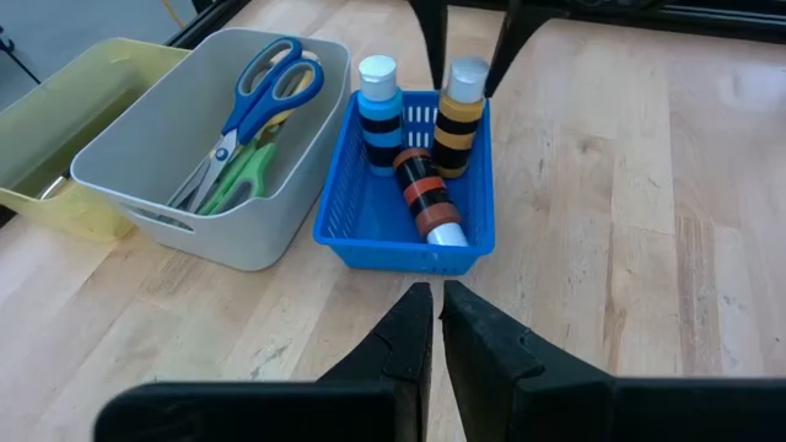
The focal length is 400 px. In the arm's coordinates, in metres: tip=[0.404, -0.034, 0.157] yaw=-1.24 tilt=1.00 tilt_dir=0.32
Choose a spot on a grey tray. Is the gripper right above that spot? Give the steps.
Grey tray: pixel (161, 184)
Spot straight below the gripper: (414, 421)
Offset right in the image ≈ -0.209 m
Offset up in the image ≈ 0.181 m
Image right, in the arm's axes = (cos(yaw), sin(yaw)) = (cos(-1.24), sin(-1.24)) = (0.325, -0.946)
Image up, in the arm's axes = (-sin(yaw), cos(yaw)) = (0.946, 0.325)
Move = offset right × image right + offset up × image up = -0.209 × (0.325, -0.946) + 0.181 × (0.946, 0.325) = (0.103, 0.257) m
Target = tip + move = (0.404, -0.034) + (0.103, 0.257) = (0.507, 0.223) m
Distance to move = √(0.103² + 0.257²) = 0.277 m
Lined up (within 0.02 m)? 0.277 ≥ 0.02, so no
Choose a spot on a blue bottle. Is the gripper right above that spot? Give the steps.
Blue bottle: pixel (380, 104)
Spot straight below the gripper: (414, 421)
Offset right in the image ≈ -0.021 m
Offset up in the image ≈ 0.193 m
Image right, in the arm's axes = (cos(yaw), sin(yaw)) = (cos(-1.24), sin(-1.24)) = (0.325, -0.946)
Image up, in the arm's axes = (-sin(yaw), cos(yaw)) = (0.946, 0.325)
Move = offset right × image right + offset up × image up = -0.021 × (0.325, -0.946) + 0.193 × (0.946, 0.325) = (0.176, 0.083) m
Target = tip + move = (0.404, -0.034) + (0.176, 0.083) = (0.580, 0.049) m
Distance to move = √(0.176² + 0.083²) = 0.195 m
Lined up (within 0.02 m)? 0.195 ≥ 0.02, so no
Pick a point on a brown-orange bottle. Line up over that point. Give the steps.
Brown-orange bottle: pixel (429, 201)
Spot straight below the gripper: (414, 421)
Offset right in the image ≈ 0.014 m
Offset up in the image ≈ 0.139 m
Image right, in the arm's axes = (cos(yaw), sin(yaw)) = (cos(-1.24), sin(-1.24)) = (0.325, -0.946)
Image up, in the arm's axes = (-sin(yaw), cos(yaw)) = (0.946, 0.325)
Move = offset right × image right + offset up × image up = 0.014 × (0.325, -0.946) + 0.139 × (0.946, 0.325) = (0.136, 0.032) m
Target = tip + move = (0.404, -0.034) + (0.136, 0.032) = (0.540, -0.002) m
Distance to move = √(0.136² + 0.032²) = 0.140 m
Already lined up (within 0.02 m)? 0.140 ≥ 0.02, so no
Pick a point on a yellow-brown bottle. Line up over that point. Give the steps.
Yellow-brown bottle: pixel (461, 117)
Spot straight below the gripper: (414, 421)
Offset right in the image ≈ 0.037 m
Offset up in the image ≈ 0.185 m
Image right, in the arm's axes = (cos(yaw), sin(yaw)) = (cos(-1.24), sin(-1.24)) = (0.325, -0.946)
Image up, in the arm's axes = (-sin(yaw), cos(yaw)) = (0.946, 0.325)
Move = offset right × image right + offset up × image up = 0.037 × (0.325, -0.946) + 0.185 × (0.946, 0.325) = (0.187, 0.025) m
Target = tip + move = (0.404, -0.034) + (0.187, 0.025) = (0.591, -0.009) m
Distance to move = √(0.187² + 0.025²) = 0.189 m
Already lined up (within 0.02 m)? 0.189 ≥ 0.02, so no
